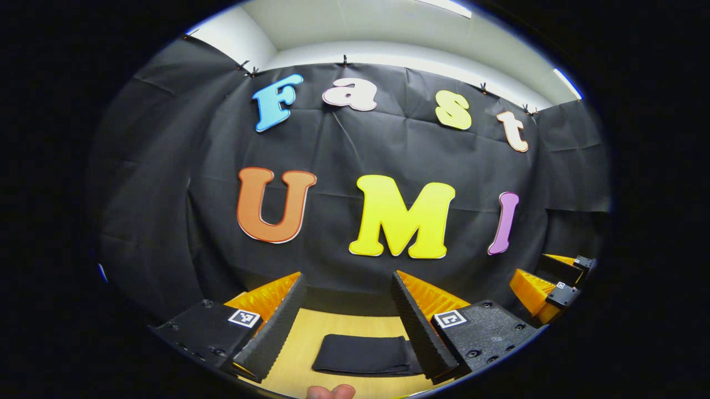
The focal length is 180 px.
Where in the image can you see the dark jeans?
[364,354]

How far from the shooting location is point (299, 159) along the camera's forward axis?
44.7 centimetres

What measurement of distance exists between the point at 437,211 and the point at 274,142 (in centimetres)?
50.2

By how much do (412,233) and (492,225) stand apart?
0.278m

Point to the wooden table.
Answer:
(310, 333)

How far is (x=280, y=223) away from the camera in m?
0.432

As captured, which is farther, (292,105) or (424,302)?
(292,105)

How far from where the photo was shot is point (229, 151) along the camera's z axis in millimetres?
451

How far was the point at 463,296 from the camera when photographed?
44.4cm

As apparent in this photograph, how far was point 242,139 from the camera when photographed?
1.476 ft

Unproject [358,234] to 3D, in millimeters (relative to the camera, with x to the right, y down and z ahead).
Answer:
(10, 87, 428)

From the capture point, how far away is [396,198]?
16.93 inches

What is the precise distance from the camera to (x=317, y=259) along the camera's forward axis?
0.429m

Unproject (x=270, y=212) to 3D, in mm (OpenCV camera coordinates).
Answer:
(-225, 29, 437)

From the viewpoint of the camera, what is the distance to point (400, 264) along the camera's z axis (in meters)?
0.431

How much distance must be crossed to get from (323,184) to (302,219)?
4.48 inches

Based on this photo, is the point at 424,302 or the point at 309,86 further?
the point at 309,86

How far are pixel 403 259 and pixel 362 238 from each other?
129mm
